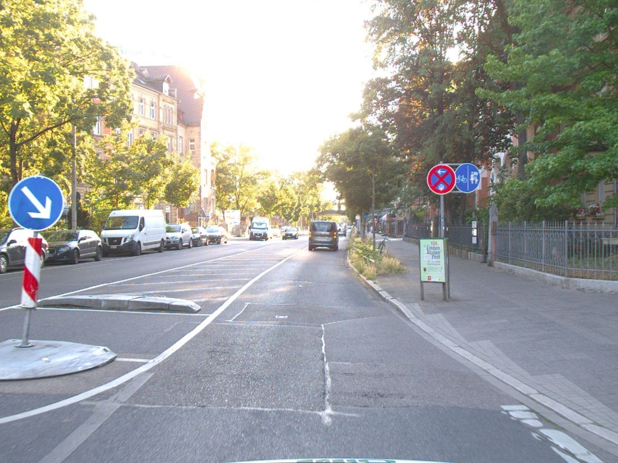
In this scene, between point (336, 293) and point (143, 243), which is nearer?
point (336, 293)

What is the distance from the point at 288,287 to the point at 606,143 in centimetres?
869

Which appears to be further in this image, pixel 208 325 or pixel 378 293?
pixel 378 293

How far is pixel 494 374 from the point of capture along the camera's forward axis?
7.33 metres

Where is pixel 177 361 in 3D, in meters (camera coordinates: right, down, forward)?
(-1.60, 1.50, 7.55)

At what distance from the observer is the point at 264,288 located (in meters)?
16.5

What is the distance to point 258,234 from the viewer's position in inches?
2876

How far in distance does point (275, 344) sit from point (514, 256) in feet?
38.1

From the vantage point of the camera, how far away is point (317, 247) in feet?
132

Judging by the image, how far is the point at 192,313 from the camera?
37.3ft

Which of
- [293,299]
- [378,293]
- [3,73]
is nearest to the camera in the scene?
[293,299]

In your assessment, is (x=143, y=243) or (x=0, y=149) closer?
(x=0, y=149)

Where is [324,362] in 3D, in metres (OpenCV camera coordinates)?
(0.20, 1.56, 7.77)

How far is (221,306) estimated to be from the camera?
12.6 meters

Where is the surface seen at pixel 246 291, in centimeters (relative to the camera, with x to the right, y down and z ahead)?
(-157, 144, 1571)

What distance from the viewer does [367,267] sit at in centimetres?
2053

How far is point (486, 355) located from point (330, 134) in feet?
221

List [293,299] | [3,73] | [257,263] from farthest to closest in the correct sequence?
1. [257,263]
2. [3,73]
3. [293,299]

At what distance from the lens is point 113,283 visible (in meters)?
17.5

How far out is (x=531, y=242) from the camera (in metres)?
16.8

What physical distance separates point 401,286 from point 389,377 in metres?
9.88

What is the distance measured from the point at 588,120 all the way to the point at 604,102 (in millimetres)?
1576

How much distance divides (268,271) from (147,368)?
15287 millimetres
